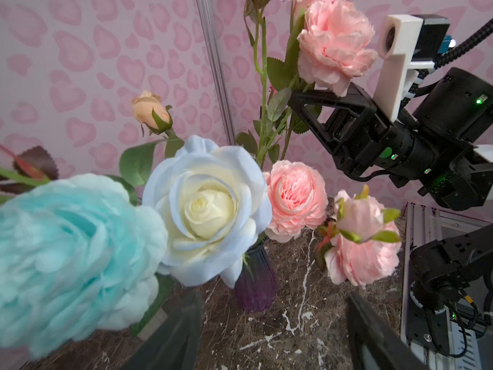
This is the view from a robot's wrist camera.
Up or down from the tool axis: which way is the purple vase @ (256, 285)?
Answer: Down.
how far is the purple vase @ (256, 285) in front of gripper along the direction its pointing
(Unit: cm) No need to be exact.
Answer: 24 cm.
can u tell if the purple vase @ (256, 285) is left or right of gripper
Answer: Left.
